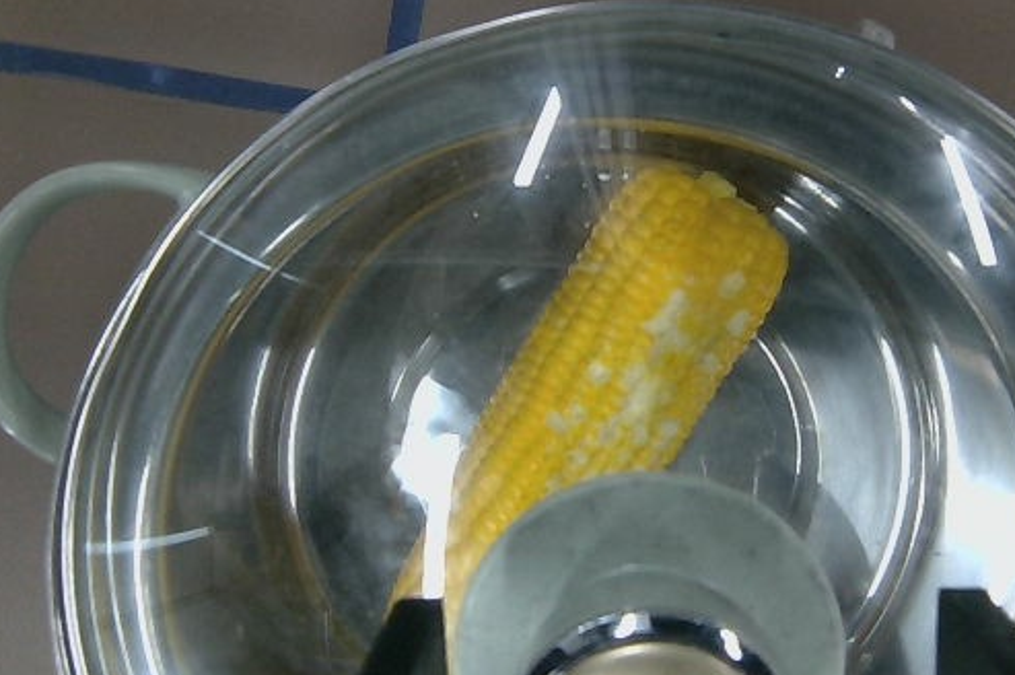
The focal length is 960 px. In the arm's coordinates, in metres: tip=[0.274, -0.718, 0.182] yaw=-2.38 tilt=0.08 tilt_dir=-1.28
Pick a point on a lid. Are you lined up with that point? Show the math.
Lid: pixel (966, 439)
Where the gripper would land: (686, 624)
Gap right in the image ≈ 0.090 m
Gap up in the image ≈ 0.006 m
Image right, in the arm's axes = (cos(yaw), sin(yaw)) = (cos(-2.38), sin(-2.38)) = (-0.724, -0.690)
Image up, in the arm's axes = (-sin(yaw), cos(yaw)) = (0.690, -0.724)
Move = gap right · image right + gap up · image up = 0.090 · (-0.724, -0.690) + 0.006 · (0.690, -0.724) = (-0.061, -0.066) m
New position = tip + move = (0.274, -0.718) + (-0.061, -0.066) = (0.213, -0.784) m
Distance to move = √((-0.061)² + (-0.066)²) = 0.090 m
Lined up (within 0.02 m)? 0.090 ≥ 0.02, so no
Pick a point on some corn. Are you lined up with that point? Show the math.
Corn: pixel (668, 291)
Where the gripper would land: (686, 624)
Gap right in the image ≈ 0.005 m
Gap up in the image ≈ 0.052 m
Image right, in the arm's axes = (cos(yaw), sin(yaw)) = (cos(-2.38), sin(-2.38)) = (-0.724, -0.690)
Image up, in the arm's axes = (-sin(yaw), cos(yaw)) = (0.690, -0.724)
Move = gap right · image right + gap up · image up = 0.005 · (-0.724, -0.690) + 0.052 · (0.690, -0.724) = (0.032, -0.041) m
New position = tip + move = (0.274, -0.718) + (0.032, -0.041) = (0.306, -0.759) m
Distance to move = √(0.032² + (-0.041)²) = 0.052 m
Lined up (within 0.02 m)? 0.052 ≥ 0.02, so no
